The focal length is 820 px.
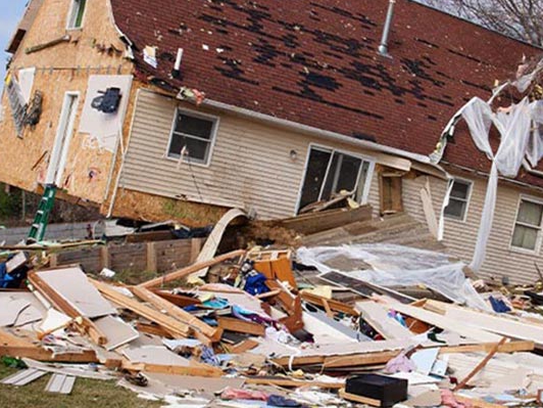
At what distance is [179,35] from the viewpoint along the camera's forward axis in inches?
662

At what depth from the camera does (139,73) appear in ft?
51.2

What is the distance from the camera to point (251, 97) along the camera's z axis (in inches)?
655

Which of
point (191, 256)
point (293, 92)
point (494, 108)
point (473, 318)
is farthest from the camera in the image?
point (494, 108)

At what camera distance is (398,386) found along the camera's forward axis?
7897 mm

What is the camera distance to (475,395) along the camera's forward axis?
870 cm

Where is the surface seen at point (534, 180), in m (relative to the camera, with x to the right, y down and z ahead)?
(6.28, -0.56, 19.45)

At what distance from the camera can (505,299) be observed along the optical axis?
15.1 metres

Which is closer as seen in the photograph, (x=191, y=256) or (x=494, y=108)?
(x=191, y=256)

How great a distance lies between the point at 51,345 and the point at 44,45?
12.8 meters

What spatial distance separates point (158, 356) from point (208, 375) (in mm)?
610

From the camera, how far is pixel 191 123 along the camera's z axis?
54.2 feet

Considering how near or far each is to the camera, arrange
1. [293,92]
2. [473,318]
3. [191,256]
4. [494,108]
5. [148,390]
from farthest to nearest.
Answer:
[494,108] > [293,92] > [191,256] > [473,318] > [148,390]

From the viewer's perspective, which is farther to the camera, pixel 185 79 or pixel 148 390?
pixel 185 79

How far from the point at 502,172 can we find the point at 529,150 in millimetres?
1126

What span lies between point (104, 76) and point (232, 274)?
5.81 m

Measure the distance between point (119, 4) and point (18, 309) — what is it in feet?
28.7

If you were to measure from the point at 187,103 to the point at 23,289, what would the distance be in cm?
635

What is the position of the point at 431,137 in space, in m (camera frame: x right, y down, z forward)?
(3.67, -1.52, 18.72)

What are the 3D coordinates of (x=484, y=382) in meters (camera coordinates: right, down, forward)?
(2.45, 2.06, 9.39)

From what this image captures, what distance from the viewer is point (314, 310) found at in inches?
470

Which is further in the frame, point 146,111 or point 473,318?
point 146,111

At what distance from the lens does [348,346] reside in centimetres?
978
